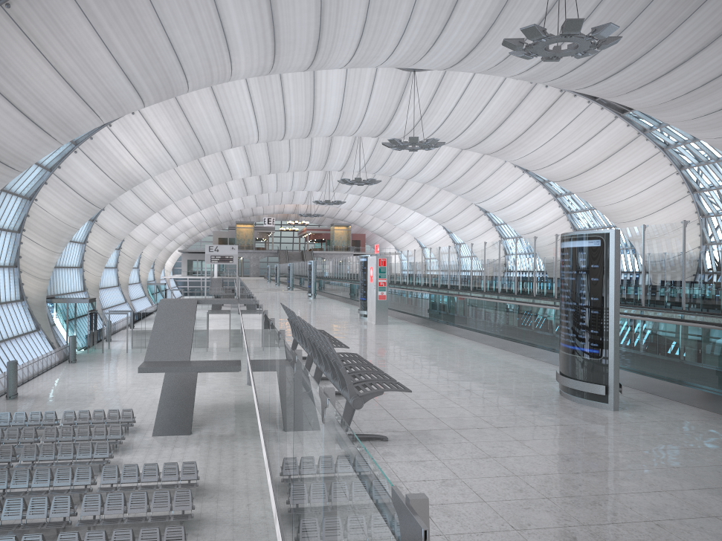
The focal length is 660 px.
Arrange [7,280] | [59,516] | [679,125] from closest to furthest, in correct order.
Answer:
[59,516], [679,125], [7,280]

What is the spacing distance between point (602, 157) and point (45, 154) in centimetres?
3760

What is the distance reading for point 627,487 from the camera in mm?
4409

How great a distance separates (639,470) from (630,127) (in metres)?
46.1

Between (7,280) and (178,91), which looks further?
(7,280)

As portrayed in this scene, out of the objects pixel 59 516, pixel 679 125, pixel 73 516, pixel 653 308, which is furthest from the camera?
pixel 679 125

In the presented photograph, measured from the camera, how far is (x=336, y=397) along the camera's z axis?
7429 millimetres

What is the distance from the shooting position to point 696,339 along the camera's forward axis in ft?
23.8

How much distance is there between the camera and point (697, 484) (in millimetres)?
4488

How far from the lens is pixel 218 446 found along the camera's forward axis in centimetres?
2382

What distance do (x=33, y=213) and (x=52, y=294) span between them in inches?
448

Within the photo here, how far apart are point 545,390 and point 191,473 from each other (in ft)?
44.4

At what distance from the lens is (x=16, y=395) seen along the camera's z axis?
3218cm

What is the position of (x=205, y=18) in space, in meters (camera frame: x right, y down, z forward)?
(-6.02, -9.75, 25.46)

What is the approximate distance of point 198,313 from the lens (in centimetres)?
5074

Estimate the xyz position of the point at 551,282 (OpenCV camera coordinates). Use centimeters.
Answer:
(395, 25, 1373)

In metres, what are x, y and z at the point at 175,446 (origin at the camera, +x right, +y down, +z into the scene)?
(-6.65, 6.34, 23.65)

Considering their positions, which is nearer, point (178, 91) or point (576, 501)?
point (576, 501)

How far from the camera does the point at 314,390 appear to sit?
7.36ft

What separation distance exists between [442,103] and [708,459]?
42577mm

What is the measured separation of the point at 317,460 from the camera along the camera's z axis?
215 cm

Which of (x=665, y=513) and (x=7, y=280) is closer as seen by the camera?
(x=665, y=513)

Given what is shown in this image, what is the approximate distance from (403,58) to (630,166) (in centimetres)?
2440
